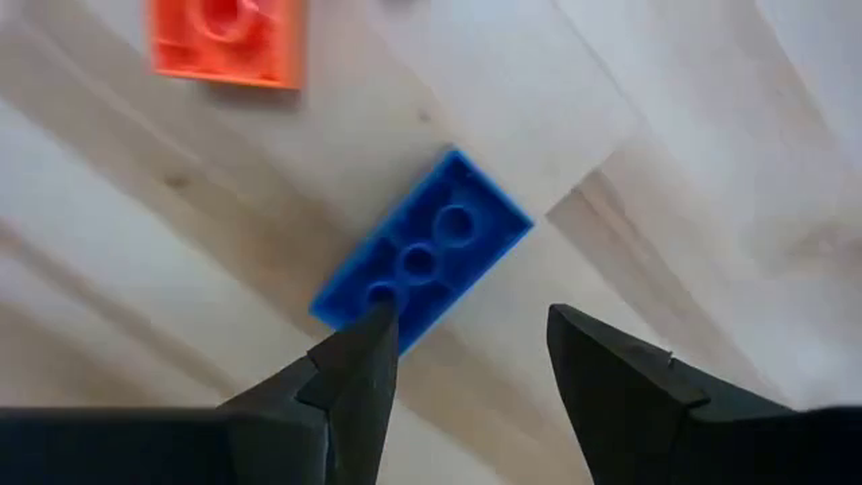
<question>left or right: which way must the orange-red block near (226, 39) be moved to line up with the gripper?</question>
<answer>Right.</answer>
<question>Quick one: is the blue block near (424, 256) right or left of the gripper in the frame?</question>
<answer>Left.</answer>
<question>Approaching the orange-red block near (226, 39): gripper up or down in frame?</question>
<answer>Up.</answer>
<question>To drag the blue block near (424, 256) across to the orange-red block near (226, 39), does it go up or down in the image?</question>
<answer>Up.</answer>
